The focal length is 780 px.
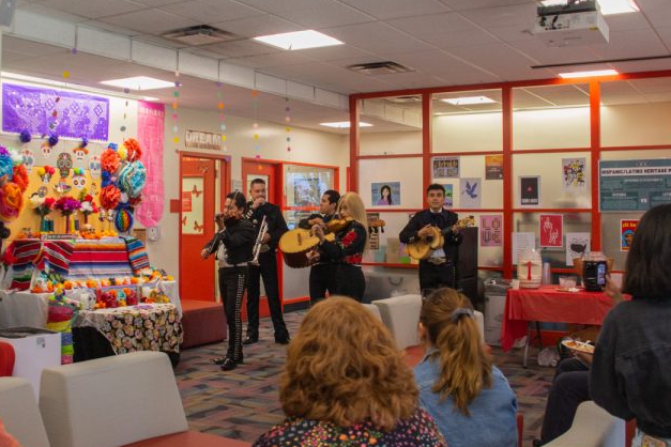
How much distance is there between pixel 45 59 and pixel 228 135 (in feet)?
12.8

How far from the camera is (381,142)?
9830 mm

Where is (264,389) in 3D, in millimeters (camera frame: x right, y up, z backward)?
(-560, -1311, -6204)

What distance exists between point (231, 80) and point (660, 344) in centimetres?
633

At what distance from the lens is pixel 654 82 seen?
28.5 feet

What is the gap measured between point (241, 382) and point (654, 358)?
4696 millimetres

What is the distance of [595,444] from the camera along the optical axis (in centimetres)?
252

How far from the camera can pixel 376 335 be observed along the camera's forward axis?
183 cm

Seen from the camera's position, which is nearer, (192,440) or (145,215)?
(192,440)

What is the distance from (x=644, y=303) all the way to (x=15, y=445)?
2.01 metres

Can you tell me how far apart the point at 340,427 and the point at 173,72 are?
601 centimetres

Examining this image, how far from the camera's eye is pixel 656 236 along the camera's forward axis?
2160 millimetres

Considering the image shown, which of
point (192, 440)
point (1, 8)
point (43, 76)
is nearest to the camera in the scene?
point (192, 440)

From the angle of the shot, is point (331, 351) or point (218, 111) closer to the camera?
point (331, 351)

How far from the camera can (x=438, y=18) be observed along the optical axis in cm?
613

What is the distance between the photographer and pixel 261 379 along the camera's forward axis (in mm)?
6575

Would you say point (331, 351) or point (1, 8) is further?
point (1, 8)

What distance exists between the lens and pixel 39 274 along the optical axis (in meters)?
6.66

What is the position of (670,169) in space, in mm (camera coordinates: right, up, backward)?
(3453, 564, -8314)

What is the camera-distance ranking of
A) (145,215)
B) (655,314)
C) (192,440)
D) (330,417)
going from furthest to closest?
(145,215), (192,440), (655,314), (330,417)

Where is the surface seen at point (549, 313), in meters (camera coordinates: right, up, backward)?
(1.86, -0.79, -7.00)

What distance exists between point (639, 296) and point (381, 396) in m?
0.87

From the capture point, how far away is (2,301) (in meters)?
6.33
